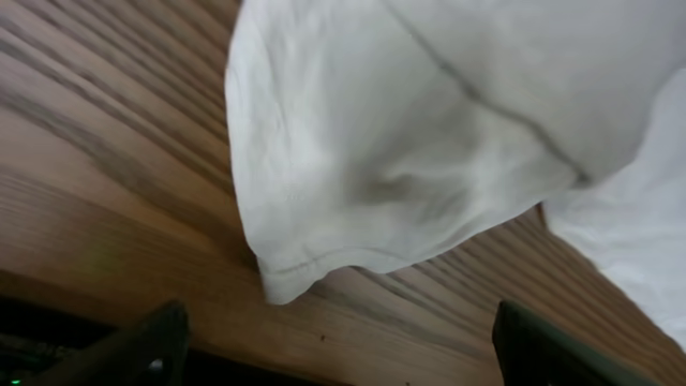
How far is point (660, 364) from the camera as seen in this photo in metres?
0.328

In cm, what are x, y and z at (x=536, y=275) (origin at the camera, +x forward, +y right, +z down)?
(22.7, 12.6, 5.3)

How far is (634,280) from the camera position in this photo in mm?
243

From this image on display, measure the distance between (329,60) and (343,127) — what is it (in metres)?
0.029

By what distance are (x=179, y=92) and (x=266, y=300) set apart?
129mm

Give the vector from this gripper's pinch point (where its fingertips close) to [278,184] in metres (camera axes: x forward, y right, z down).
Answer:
(0.067, -0.030, -0.038)

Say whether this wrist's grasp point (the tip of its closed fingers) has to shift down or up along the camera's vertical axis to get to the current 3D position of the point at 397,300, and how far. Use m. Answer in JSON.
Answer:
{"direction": "down", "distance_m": 0.035}

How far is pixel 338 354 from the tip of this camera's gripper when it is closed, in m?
0.176

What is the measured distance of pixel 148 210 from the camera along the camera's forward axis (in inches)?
6.44

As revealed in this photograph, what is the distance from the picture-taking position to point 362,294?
0.709 feet

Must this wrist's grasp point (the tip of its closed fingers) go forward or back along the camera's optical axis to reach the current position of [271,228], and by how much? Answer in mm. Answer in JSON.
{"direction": "forward", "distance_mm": 80}

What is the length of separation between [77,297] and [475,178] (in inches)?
8.77

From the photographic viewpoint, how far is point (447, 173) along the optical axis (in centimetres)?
17.3

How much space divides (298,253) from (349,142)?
68 millimetres

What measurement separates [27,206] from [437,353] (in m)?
0.269

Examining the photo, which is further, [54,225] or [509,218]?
[509,218]

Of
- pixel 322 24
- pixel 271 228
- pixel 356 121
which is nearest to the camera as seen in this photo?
pixel 322 24

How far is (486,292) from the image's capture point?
231 millimetres

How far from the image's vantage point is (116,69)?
128 millimetres

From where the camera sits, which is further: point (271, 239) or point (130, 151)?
point (271, 239)

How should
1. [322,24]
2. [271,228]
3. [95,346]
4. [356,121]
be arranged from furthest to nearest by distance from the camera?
[271,228] → [356,121] → [322,24] → [95,346]

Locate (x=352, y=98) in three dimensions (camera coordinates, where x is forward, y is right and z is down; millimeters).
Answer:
(145, 3, -40)

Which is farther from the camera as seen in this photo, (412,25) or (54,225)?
(54,225)

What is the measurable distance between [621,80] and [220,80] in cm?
17.7

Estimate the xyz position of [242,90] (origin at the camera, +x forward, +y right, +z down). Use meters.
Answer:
(0.137, -0.040, -0.041)

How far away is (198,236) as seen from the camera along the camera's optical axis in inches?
6.92

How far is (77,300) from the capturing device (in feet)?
0.622
